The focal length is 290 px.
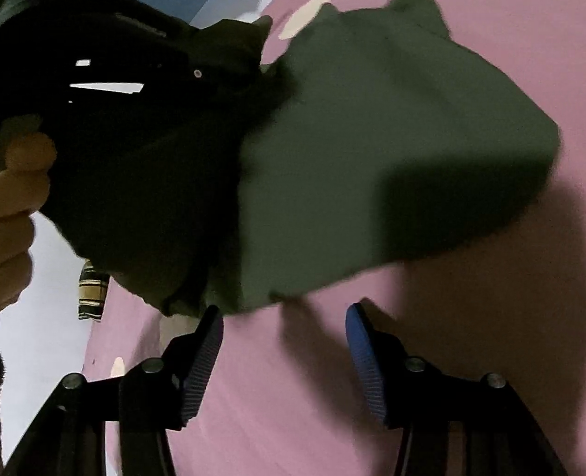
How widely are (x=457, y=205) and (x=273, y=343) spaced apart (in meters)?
0.110

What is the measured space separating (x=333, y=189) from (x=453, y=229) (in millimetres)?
66

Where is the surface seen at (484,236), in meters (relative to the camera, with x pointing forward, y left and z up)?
(0.088, -0.070, 0.001)

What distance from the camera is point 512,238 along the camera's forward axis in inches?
3.10

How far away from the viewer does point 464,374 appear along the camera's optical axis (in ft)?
0.244

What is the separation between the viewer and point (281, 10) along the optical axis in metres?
0.374

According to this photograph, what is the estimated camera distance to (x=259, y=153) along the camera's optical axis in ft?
0.624

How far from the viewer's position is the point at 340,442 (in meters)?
0.093

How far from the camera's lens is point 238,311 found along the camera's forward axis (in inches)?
6.78

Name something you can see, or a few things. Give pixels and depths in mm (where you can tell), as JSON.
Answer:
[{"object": "bedspread", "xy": [471, 356], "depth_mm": 75}, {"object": "lifted garment", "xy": [378, 147]}]

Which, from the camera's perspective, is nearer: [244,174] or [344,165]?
[344,165]

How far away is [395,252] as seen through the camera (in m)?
0.112

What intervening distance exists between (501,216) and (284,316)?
0.371 ft

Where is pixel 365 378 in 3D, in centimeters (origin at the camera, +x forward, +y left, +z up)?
(8.4, -2.4, -4.6)

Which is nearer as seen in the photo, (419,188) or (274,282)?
(419,188)

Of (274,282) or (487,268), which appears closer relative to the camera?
(487,268)

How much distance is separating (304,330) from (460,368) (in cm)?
7.6

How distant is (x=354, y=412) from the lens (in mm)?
96
